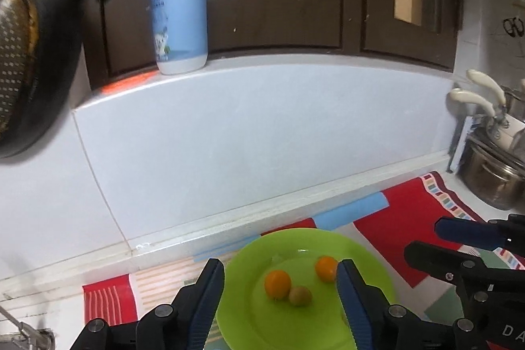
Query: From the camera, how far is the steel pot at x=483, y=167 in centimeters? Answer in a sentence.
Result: Looking through the camera, the steel pot at x=483, y=167 is about 41.1 centimeters away.
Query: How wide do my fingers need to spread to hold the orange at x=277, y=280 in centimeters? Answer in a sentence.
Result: Side to side, the width of the orange at x=277, y=280 is about 3.1 centimeters.
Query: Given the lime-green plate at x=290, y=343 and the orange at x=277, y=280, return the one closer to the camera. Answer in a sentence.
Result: From the camera's viewpoint, the closer of the lime-green plate at x=290, y=343 and the orange at x=277, y=280 is the lime-green plate.
